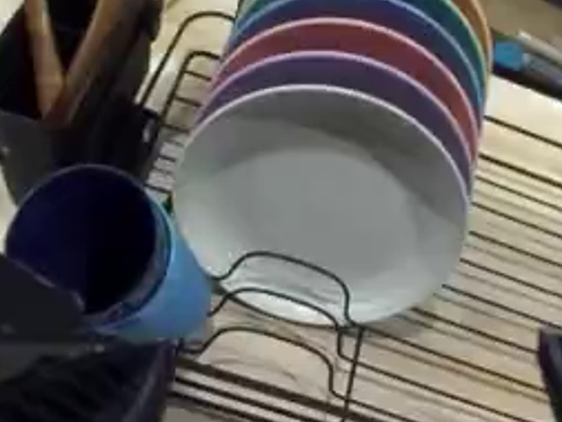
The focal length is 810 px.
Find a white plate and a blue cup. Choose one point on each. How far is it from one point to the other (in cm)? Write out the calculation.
White plate: at (318, 178), depth ≈ 47.5 cm
Blue cup: at (92, 236), depth ≈ 43.4 cm
Offset in the image plane ≈ 12.5 cm
Depth offset = 47.5 - 43.4 = 4.1 cm
Distance = √(offset in the image plane² + depth offset²) = √(12.5² + 4.1²) = 13.2 cm
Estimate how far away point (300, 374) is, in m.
0.520
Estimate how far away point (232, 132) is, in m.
0.454
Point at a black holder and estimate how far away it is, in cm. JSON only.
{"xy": [101, 136], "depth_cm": 47.0}
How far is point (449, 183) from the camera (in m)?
0.452
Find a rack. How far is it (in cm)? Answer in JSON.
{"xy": [412, 389], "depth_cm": 53.6}
